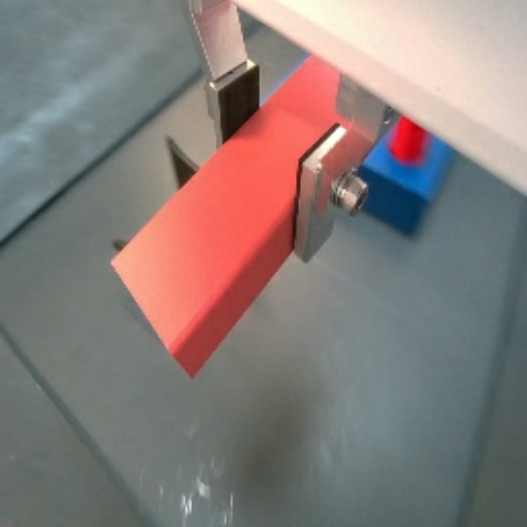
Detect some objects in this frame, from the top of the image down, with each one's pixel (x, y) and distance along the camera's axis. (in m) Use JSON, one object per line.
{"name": "red cylinder", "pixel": [408, 141], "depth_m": 0.346}
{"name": "blue block", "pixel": [400, 194], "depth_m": 0.354}

